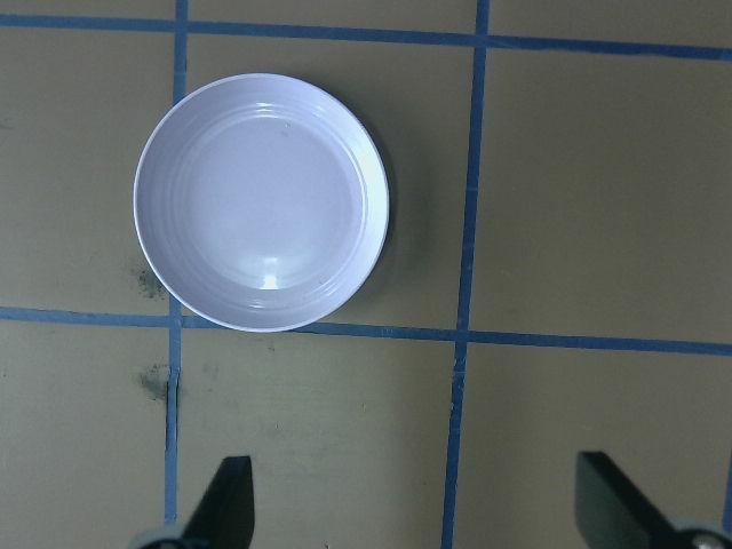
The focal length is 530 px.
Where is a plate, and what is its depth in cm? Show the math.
Position in the image: (260, 203)
Opposite edges: (260, 73), (260, 331)
Apparent span = 331 - 73 = 258 px
Physical span ≈ 19.9 cm
Depth = focal length * physical span / apparent span = 530 * 19.9 / 258 = 40.9 cm
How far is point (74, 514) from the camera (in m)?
0.46
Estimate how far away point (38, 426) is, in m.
0.45
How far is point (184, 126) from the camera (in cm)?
41.2
